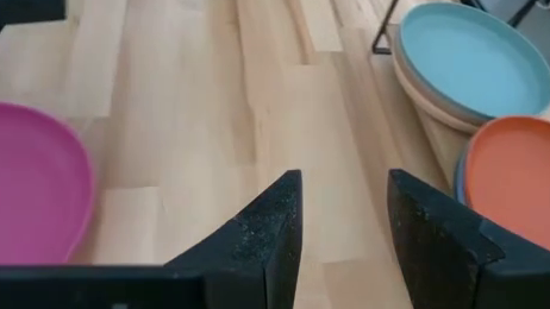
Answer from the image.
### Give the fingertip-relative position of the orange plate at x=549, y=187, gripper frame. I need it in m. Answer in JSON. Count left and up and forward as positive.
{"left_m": -0.22, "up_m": -0.14, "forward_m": 0.23}

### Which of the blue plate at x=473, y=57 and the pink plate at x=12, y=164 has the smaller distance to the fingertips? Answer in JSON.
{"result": "pink plate"}

